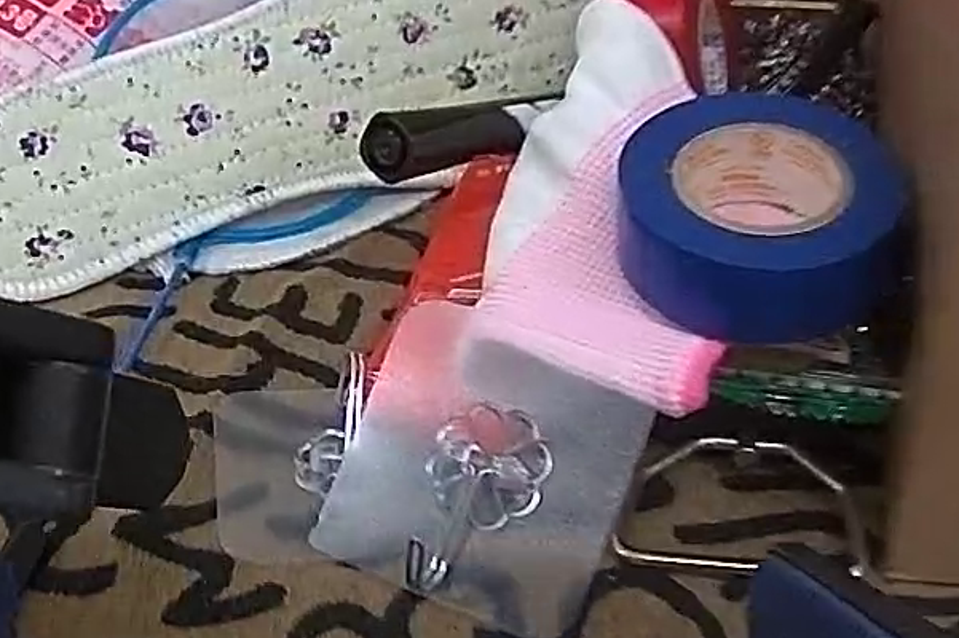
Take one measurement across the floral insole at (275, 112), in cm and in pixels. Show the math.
Actual size ≈ 5.6 cm
Edges: (236, 13), (309, 197)
Size in pixels = √((309 − 236)² + (197 − 13)²) = 198 px
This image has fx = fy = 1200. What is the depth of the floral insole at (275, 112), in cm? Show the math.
Distance = focal length × actual size ÷ size in pixels = 1200 × 5.6 ÷ 198 = 33.9 cm
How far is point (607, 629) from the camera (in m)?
0.207
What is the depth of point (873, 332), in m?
0.225
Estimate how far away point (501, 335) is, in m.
0.237
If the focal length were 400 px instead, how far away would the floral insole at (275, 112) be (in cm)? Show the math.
Distance = focal length × actual size ÷ size in pixels = 400 × 5.6 ÷ 198 = 11.3 cm
